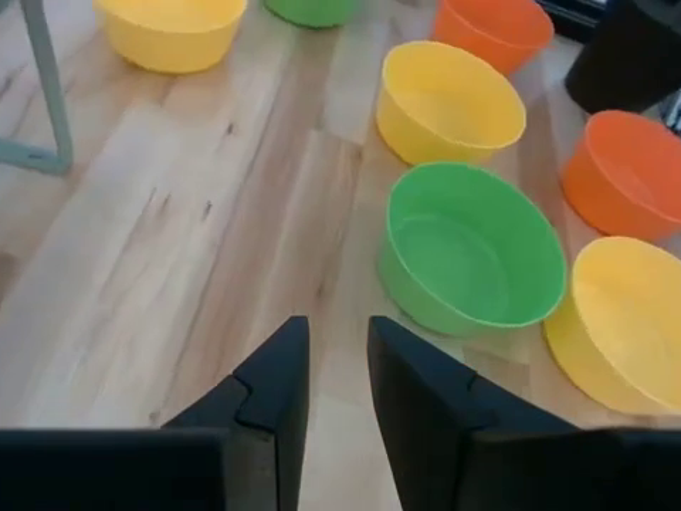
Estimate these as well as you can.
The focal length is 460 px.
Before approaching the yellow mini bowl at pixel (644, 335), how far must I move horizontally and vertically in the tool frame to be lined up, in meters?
It's 0.239 m to the right and 0.108 m down in the gripper's frame.
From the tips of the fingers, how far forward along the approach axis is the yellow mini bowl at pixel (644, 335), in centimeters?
19.5 cm forward.
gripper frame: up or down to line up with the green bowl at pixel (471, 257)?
For pointing at the green bowl at pixel (471, 257), the required vertical shift in the gripper's frame is down.
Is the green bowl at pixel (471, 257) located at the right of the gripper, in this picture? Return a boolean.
True
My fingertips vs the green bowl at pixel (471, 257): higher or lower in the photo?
In the photo, the fingertips appear lower than the green bowl at pixel (471, 257).
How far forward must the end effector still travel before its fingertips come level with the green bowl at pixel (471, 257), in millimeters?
215 mm in the pointing direction.
